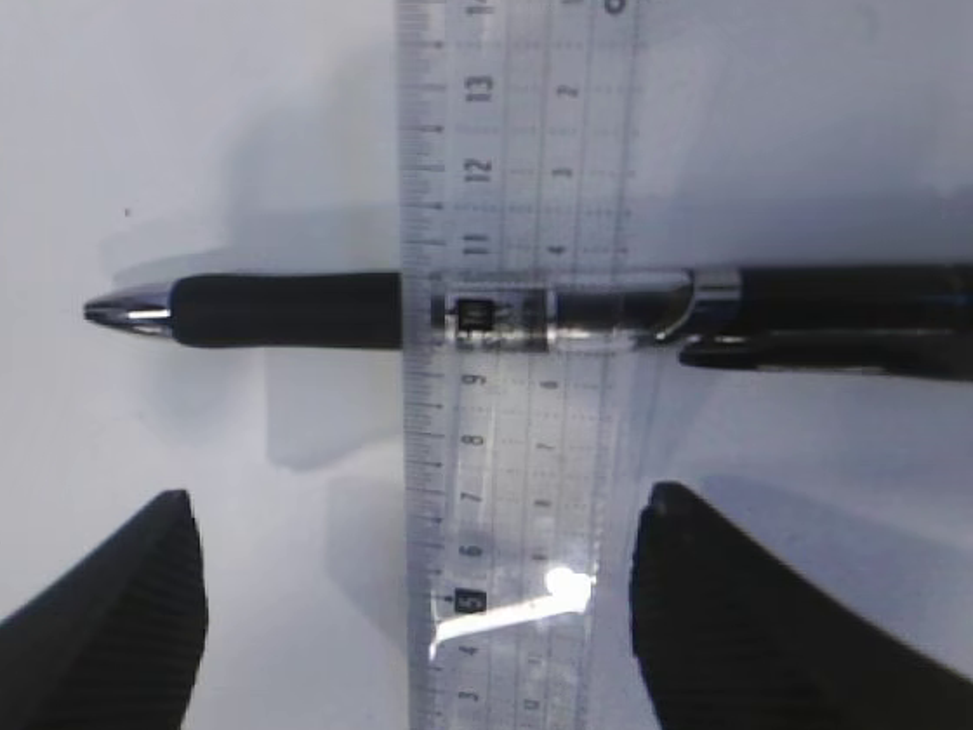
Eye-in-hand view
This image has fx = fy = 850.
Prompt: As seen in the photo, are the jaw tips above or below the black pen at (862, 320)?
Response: Below

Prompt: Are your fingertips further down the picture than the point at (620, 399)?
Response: Yes

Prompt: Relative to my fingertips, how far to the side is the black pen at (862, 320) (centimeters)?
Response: Right: 5.8 cm

